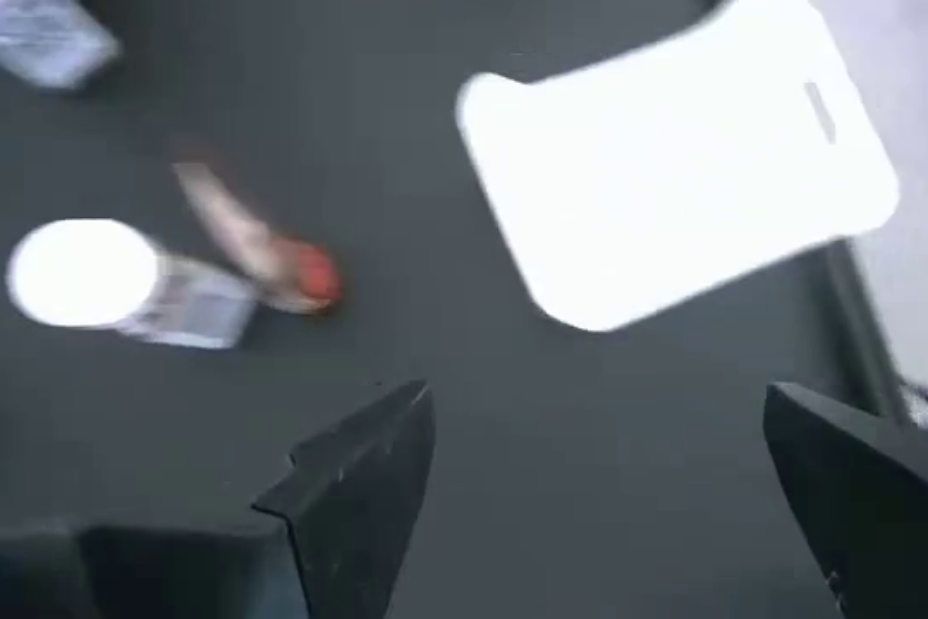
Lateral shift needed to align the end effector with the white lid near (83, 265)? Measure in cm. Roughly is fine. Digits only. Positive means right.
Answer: -20
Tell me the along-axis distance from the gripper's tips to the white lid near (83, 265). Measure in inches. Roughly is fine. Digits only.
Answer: 5
